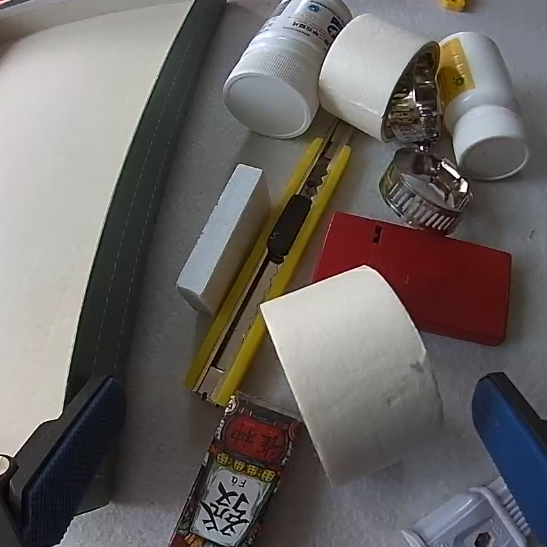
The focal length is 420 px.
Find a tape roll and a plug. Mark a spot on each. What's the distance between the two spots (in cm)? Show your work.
Tape roll: pixel (353, 372), depth ≈ 8.1 cm
Plug: pixel (467, 544), depth ≈ 9.0 cm
Difference across the image ≈ 6.9 cm
Depth difference = 9.0 - 8.1 = 0.9 cm
Total distance = √(difference across the image² + depth difference²) = √(6.9² + 0.9²) = 7.0 cm
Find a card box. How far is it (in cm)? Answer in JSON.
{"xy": [225, 500], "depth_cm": 10.5}
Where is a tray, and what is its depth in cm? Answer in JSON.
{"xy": [147, 177], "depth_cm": 14.6}
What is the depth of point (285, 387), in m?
0.130
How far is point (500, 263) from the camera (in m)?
0.133
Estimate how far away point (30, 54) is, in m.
0.219
